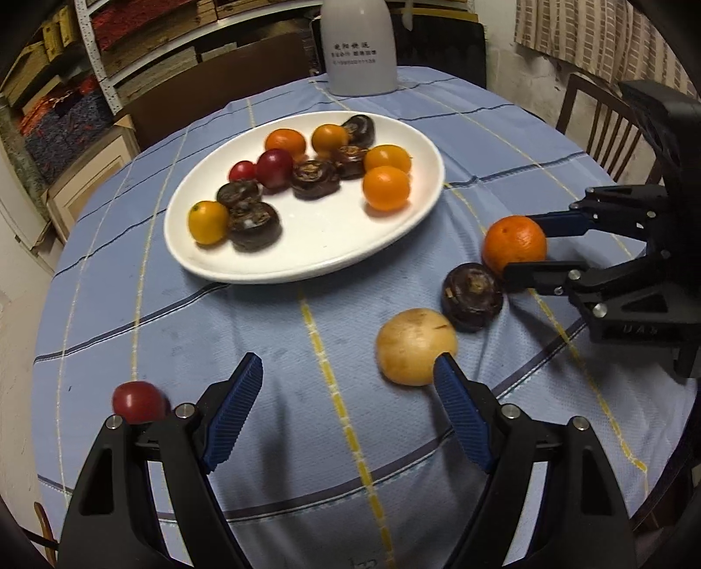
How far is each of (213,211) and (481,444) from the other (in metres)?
0.218

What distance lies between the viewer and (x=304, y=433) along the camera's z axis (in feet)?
0.429

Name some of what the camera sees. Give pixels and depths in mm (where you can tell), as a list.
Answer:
- fruit-filled plate (307, 258)
- white jug (359, 48)
- bench (132, 307): 197 mm

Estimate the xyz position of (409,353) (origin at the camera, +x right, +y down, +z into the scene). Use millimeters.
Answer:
(29, 31, 120)

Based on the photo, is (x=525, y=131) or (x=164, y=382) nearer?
(x=164, y=382)

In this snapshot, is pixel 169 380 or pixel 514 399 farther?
pixel 169 380

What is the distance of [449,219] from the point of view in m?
0.203

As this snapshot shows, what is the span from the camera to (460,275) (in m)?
0.150

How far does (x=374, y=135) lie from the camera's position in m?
0.259

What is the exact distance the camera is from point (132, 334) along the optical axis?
18.1 centimetres

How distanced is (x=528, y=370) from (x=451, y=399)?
0.261 ft

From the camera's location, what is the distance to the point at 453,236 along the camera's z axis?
19.3 cm

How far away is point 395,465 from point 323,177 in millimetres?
213

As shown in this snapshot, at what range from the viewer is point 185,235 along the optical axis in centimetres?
19.8

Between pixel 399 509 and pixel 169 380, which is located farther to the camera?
pixel 169 380

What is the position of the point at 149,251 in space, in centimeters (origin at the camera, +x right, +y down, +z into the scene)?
(-21.8, -4.0, 23.7)

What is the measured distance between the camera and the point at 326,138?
236 mm

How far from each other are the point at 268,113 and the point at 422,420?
0.531 meters
